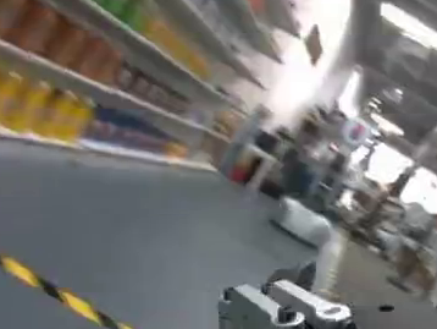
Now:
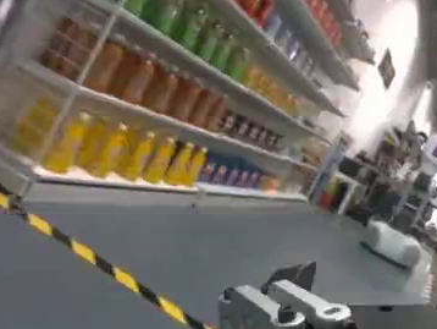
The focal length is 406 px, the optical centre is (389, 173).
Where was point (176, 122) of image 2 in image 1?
[54, 67]
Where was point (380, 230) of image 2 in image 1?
[290, 208]
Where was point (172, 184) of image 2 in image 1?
[45, 136]
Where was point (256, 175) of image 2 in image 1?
[157, 139]
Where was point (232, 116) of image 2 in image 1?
[129, 70]
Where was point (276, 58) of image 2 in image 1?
[184, 12]
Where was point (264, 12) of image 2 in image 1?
out of view
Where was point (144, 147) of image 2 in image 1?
[8, 89]
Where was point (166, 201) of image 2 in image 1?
[37, 155]
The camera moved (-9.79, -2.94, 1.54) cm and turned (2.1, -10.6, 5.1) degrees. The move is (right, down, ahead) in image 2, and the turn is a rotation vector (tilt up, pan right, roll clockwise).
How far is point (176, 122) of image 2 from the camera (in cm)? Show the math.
Match in image 1: (54, 67)
Lens distortion: too large to triangulate
Depth by eye ≈ 200.0 cm
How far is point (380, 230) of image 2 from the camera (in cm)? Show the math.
Match in image 1: (290, 208)
Lens distortion: small
Corrected for the turn = (290, 208) rotated by (-2.1, 10.6, -5.1) degrees = (371, 227)
Disparity in x = 371 - 380 = -9 px, too small to triangulate
Depth by eye ≈ 430.3 cm
